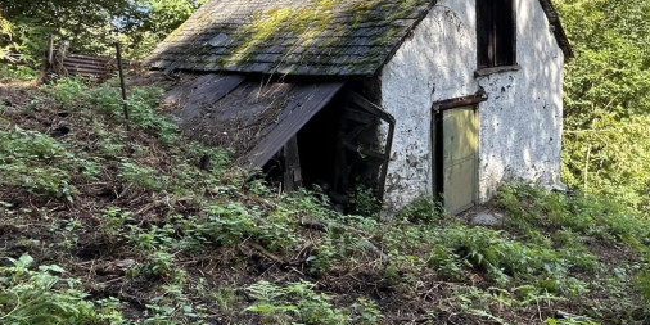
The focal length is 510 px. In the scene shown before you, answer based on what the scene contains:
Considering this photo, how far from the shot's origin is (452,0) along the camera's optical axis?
8211mm

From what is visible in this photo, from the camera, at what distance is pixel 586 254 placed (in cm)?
578

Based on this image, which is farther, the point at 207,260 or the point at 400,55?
the point at 400,55

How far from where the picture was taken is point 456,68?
8505 millimetres

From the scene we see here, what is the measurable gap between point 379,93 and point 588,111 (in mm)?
12434

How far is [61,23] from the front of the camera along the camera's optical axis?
13.7 meters

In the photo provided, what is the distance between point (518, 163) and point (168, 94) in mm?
6785

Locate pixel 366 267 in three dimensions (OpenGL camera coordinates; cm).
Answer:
(37, -83, -424)

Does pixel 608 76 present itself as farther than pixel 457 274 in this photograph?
Yes

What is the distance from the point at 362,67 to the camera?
706 centimetres

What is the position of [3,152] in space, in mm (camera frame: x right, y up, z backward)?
(-2806, 135, -5161)

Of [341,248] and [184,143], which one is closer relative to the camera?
[341,248]

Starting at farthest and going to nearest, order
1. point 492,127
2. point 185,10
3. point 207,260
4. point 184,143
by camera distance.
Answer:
point 185,10 > point 492,127 > point 184,143 > point 207,260

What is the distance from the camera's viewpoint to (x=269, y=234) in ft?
14.2

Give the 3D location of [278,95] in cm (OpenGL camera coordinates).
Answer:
(-64, 102, -780)

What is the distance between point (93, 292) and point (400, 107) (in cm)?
532

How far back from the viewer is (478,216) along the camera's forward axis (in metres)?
8.74

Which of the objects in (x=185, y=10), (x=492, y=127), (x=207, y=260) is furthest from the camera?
(x=185, y=10)

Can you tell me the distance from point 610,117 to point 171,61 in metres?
13.9

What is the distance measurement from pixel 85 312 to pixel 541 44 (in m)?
9.80

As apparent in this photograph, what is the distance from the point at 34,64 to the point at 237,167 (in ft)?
25.6

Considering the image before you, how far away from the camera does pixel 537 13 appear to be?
32.4 ft

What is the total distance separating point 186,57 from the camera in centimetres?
1048
